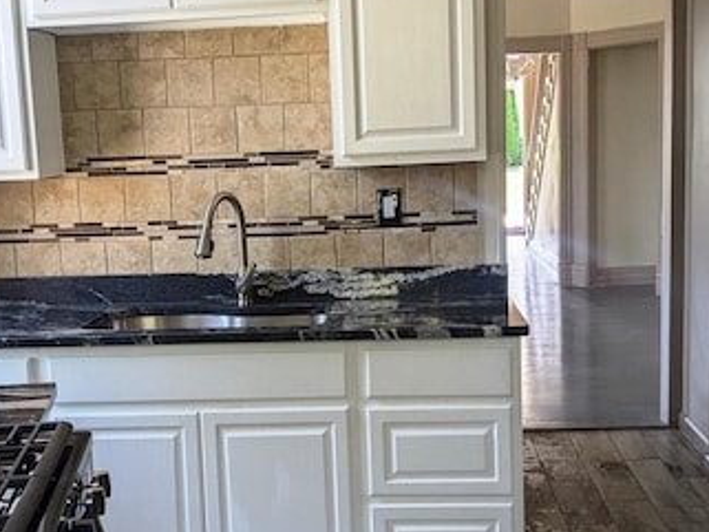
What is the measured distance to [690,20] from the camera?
4.77 metres

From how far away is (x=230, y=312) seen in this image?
11.5 ft

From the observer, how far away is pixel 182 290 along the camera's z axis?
11.9ft

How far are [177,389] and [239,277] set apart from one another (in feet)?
1.94

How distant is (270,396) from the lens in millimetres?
3070

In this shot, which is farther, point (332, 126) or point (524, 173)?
point (524, 173)

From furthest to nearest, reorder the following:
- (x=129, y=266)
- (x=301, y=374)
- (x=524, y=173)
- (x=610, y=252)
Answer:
(x=524, y=173), (x=610, y=252), (x=129, y=266), (x=301, y=374)

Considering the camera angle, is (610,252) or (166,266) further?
(610,252)

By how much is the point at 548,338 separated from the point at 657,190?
7.67 feet

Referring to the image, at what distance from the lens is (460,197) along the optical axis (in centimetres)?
358

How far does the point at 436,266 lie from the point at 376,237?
215 mm

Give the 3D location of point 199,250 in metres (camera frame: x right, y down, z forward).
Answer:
(-0.46, -0.05, 3.30)

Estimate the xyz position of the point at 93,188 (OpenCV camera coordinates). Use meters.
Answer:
(-0.86, -0.25, 3.62)

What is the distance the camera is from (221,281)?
3633mm

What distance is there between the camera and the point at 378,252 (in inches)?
143

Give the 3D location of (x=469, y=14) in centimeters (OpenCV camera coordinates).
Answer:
(32, -71, 317)

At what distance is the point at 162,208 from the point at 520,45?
5.79 metres

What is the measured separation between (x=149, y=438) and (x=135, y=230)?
83 centimetres

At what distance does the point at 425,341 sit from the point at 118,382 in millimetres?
866

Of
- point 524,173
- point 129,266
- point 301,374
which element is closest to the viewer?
point 301,374

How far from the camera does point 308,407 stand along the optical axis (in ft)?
10.1

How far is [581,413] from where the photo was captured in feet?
17.8
